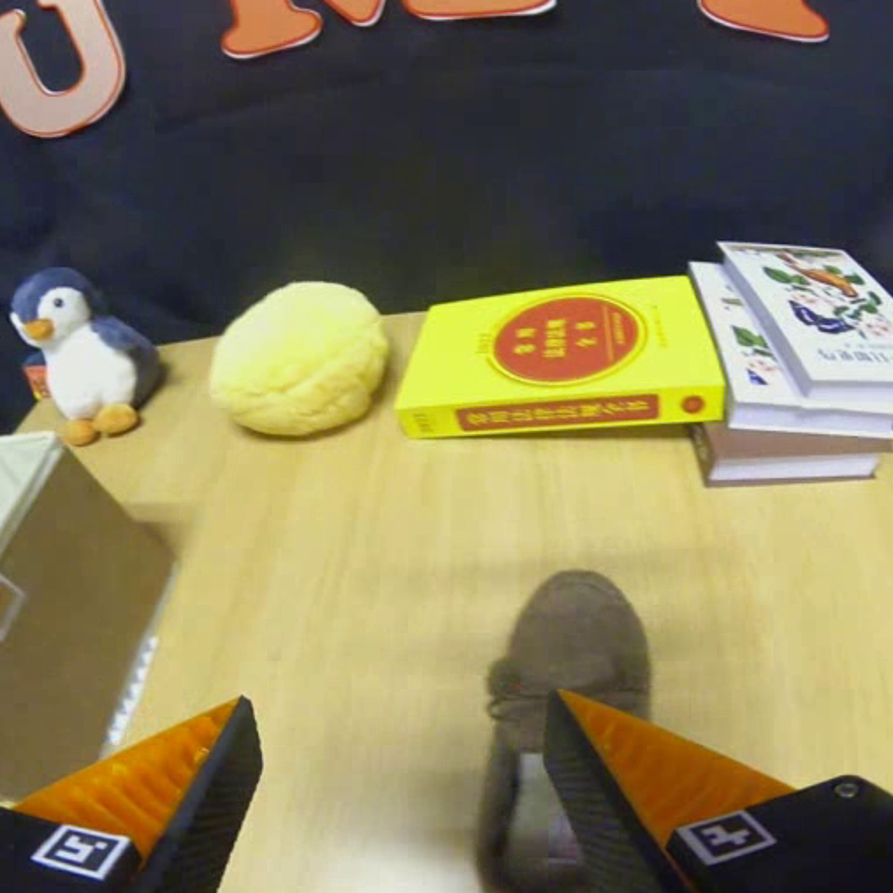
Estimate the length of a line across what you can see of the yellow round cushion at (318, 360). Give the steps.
Physical span ≈ 15.7 cm
Edge pixels: (211, 360), (389, 360)
Apparent span = 389 - 211 = 178 px
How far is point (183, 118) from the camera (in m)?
0.543
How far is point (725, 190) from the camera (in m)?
0.464
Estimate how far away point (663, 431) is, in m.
0.419
